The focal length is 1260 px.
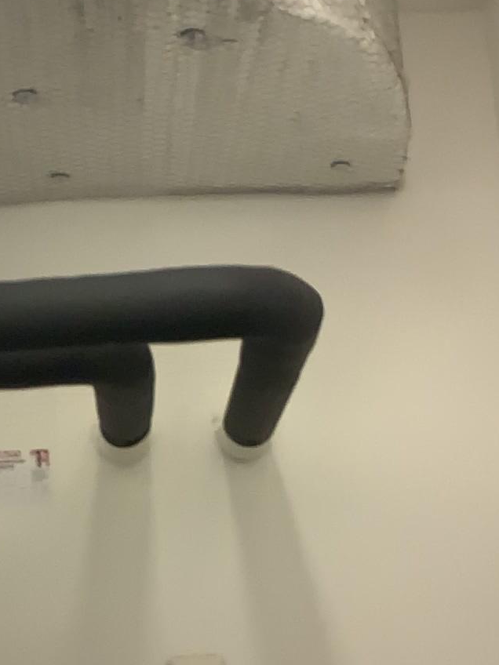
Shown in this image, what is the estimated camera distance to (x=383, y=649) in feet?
6.66

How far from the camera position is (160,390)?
2.05 m

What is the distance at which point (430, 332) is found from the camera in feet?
7.17

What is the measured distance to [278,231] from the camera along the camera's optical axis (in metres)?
2.21

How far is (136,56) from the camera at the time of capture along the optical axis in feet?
5.54

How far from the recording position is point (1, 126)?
185 centimetres

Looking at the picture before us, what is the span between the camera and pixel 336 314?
218 centimetres

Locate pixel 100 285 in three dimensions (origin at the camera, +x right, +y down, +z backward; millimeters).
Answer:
(-159, -51, -1350)

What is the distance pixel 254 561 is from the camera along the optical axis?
2035 millimetres

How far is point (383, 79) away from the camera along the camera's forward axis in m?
1.95
